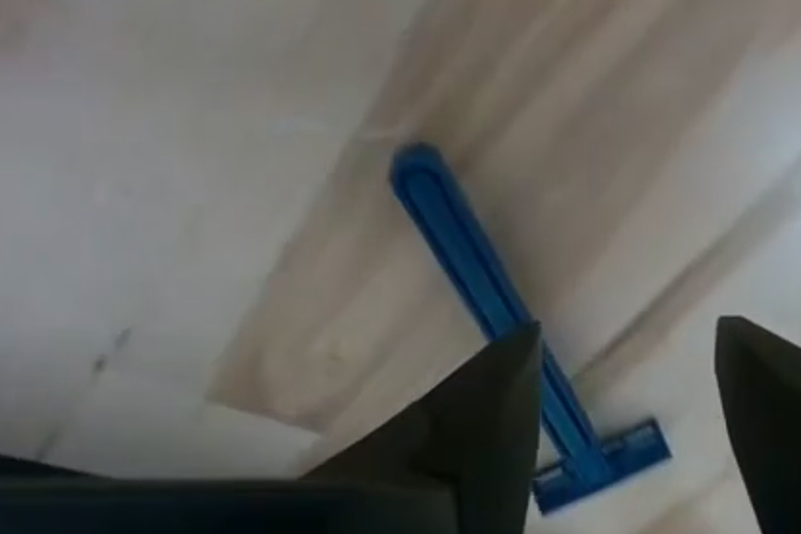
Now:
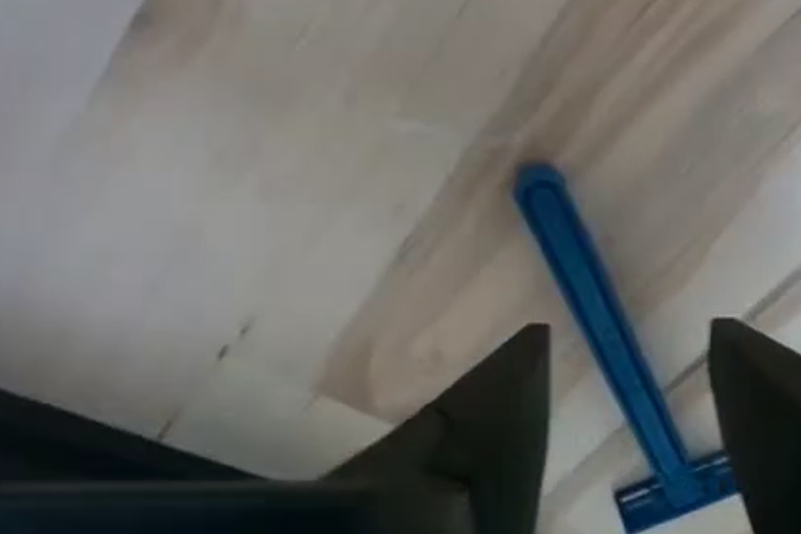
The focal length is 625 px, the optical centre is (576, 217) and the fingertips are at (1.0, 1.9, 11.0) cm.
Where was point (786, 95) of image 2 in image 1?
[683, 75]
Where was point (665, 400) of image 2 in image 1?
[573, 387]
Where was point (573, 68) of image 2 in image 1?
[454, 55]
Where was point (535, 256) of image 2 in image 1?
[423, 249]
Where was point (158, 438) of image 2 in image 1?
[37, 457]
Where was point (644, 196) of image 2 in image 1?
[542, 183]
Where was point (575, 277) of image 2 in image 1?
[463, 267]
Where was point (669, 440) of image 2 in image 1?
[575, 425]
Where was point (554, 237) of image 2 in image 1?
[437, 226]
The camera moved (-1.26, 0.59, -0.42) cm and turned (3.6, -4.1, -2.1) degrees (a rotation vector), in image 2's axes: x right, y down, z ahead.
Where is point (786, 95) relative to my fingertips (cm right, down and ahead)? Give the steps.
In image 1: (683, 75)
Lens distortion: small
Corrected for the turn = (683, 75) rotated by (-3.6, 4.1, 2.1) degrees = (733, 119)
Disparity in x = 733 − 786 = -53 px
Pixels from centre = 733 − 576 = 157 px
Depth = (focal length × move right − pixels from centre × move ahead) ÷ disparity = (625 × (-1.26) − 157 × (-0.42)) ÷ (-53) = (-787.5 − (-65.94)) ÷ (-53) = -721.56 ÷ (-53) = 13.6 cm
Right of the camera = (x − centre x) × depth ÷ focal length = (786 − 576) × 13.6 ÷ 625 = 4.6 cm
Down from the camera = (y − centre y) × depth ÷ focal length = (95 − 217) × 13.6 ÷ 625 = -2.7 cm
From the fingertips = (right, down, depth) − fingertips = (4.6, -2.7, 13.6) − (1.0, 1.9, 11.0) = (3.6, -4.6, 2.6) cm
Is that point where the fingertips would close? no
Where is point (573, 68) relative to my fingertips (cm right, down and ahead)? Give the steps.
In image 1: (454, 55)
Lens distortion: small
Corrected for the turn = (454, 55) rotated by (-3.6, 4.1, 2.1) degrees = (506, 94)
Disparity in x = 506 − 573 = -67 px
Pixels from centre = 506 − 576 = -70 px
Depth = (focal length × move right − pixels from centre × move ahead) ÷ disparity = (625 × (-1.26) − (-70) × (-0.42)) ÷ (-67) = (-787.5 − 29.4) ÷ (-67) = -816.9 ÷ (-67) = 12.2 cm
Right of the camera = (x − centre x) × depth ÷ focal length = (573 − 576) × 12.2 ÷ 625 = -0.1 cm
Down from the camera = (y − centre y) × depth ÷ focal length = (68 − 217) × 12.2 ÷ 625 = -2.9 cm
From the fingertips = (right, down, depth) − fingertips = (-0.1, -2.9, 12.2) − (1.0, 1.9, 11.0) = (-1.1, -4.8, 1.2) cm
Is that point where the fingertips would close? no
